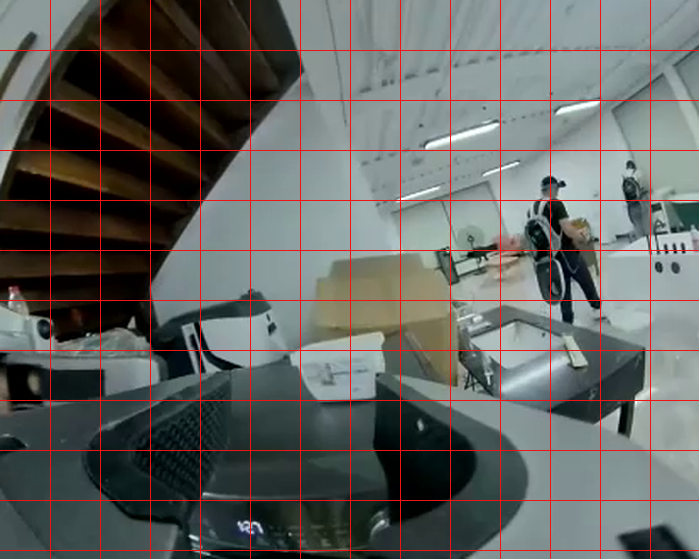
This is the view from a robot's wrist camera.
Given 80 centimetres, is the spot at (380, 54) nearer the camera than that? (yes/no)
no
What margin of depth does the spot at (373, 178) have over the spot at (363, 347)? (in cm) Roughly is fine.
422 centimetres
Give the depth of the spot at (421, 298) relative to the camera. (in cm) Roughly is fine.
104 centimetres
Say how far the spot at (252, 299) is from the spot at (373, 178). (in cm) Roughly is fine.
401 centimetres
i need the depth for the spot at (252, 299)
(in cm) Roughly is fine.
133 centimetres
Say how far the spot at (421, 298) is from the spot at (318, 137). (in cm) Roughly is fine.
131 centimetres
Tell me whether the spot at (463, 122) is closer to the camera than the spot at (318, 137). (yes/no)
no
